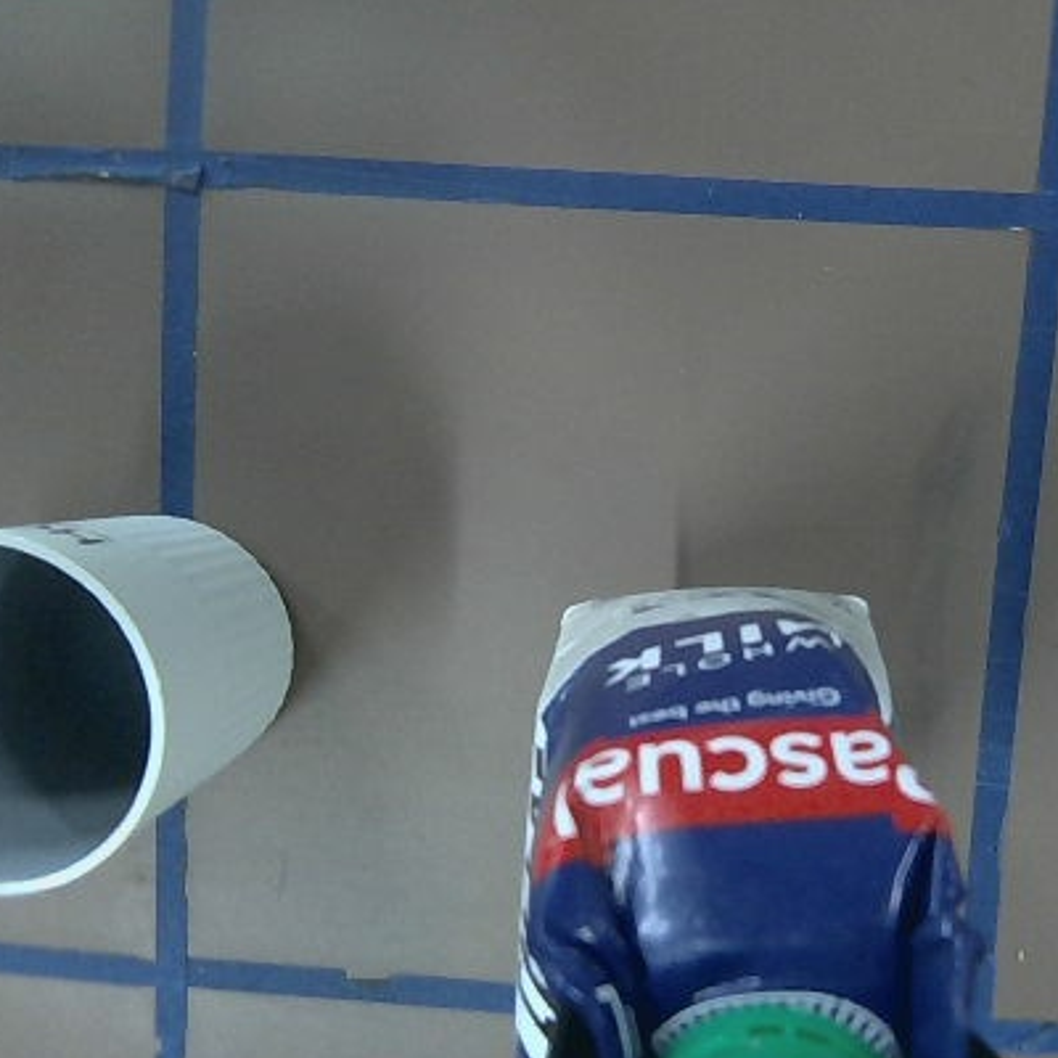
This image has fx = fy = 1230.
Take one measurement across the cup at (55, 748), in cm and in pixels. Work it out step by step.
Real size ≈ 7.9 cm
Edges: (39, 528), (65, 881)
Apparent size = √((65 - 39)² + (881 - 528)²) = 354 px
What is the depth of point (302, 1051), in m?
0.382
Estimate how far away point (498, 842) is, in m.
0.370
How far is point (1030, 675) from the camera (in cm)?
35.4
